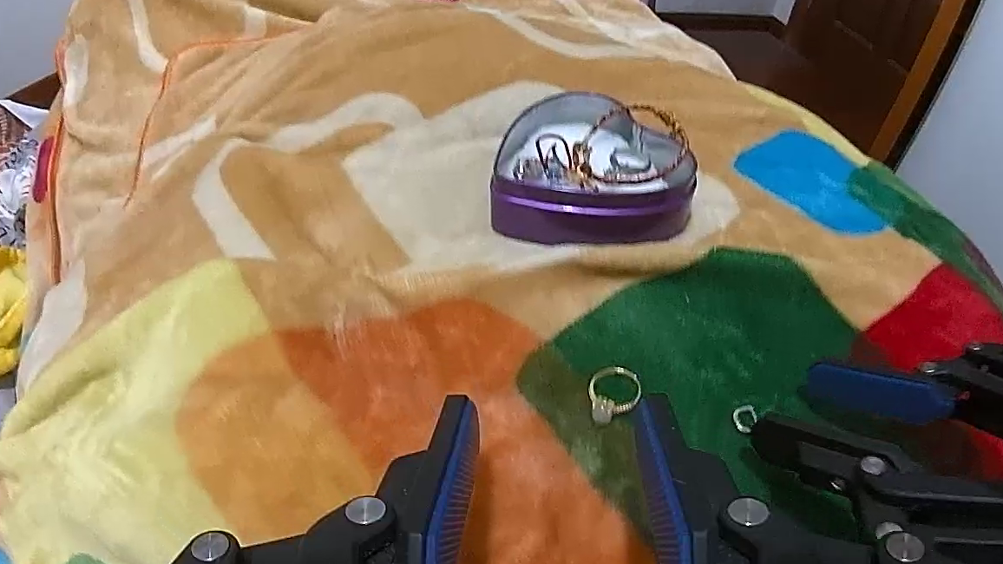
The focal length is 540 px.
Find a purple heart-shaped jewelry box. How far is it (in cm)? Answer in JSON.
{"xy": [531, 204], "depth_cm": 23.9}
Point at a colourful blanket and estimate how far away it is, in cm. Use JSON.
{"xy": [271, 267], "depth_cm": 18.0}
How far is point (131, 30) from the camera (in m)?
0.382
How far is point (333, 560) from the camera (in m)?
0.067
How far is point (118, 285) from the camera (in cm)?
20.2
